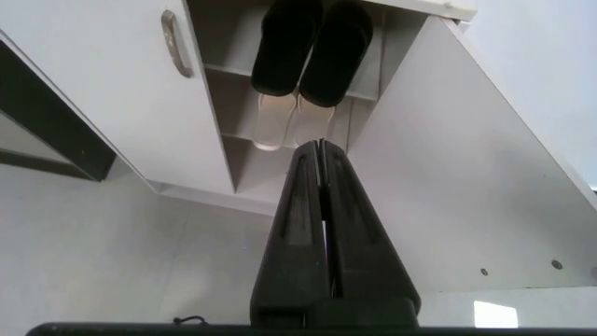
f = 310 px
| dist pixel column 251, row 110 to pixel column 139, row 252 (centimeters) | 58.6 |
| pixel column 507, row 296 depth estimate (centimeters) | 94.2 |
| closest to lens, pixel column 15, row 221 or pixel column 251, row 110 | pixel column 251, row 110 |
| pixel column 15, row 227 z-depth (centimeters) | 96.3 |
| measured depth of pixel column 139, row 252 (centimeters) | 94.7 |
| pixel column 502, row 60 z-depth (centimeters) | 60.6 |
